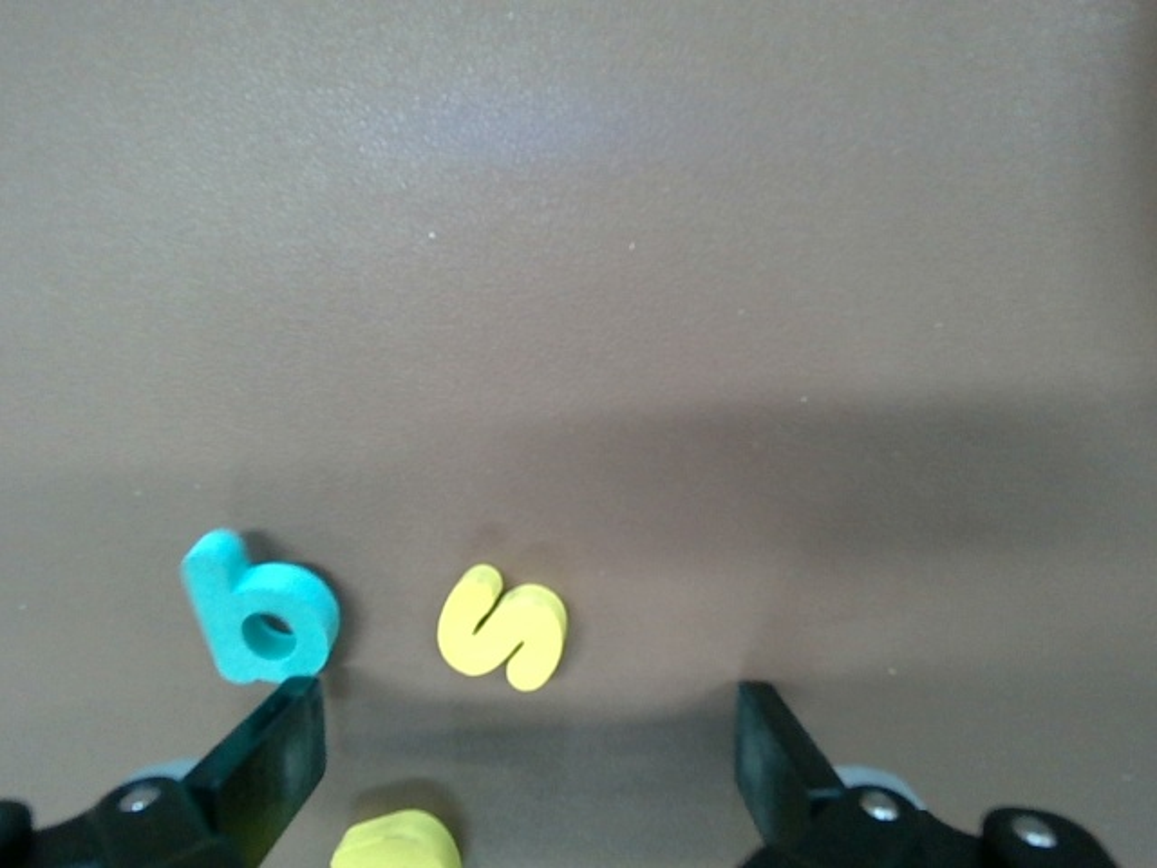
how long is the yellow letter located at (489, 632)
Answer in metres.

0.025

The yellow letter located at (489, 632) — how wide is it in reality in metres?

0.017

